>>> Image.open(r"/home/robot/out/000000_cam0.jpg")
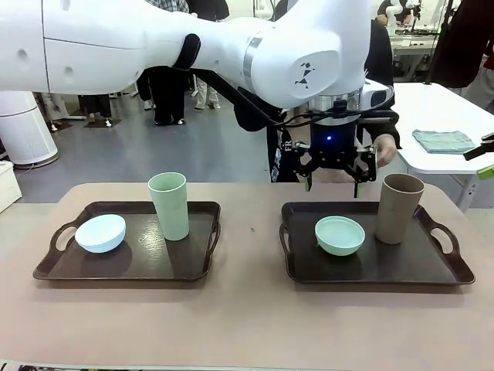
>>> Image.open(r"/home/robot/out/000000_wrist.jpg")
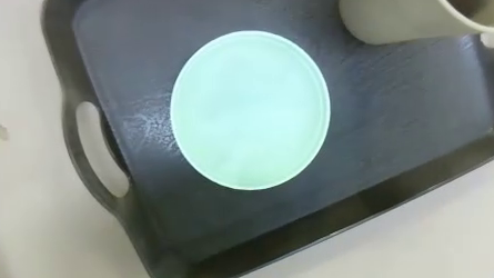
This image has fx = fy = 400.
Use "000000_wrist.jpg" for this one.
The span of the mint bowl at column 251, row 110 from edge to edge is 114 mm.
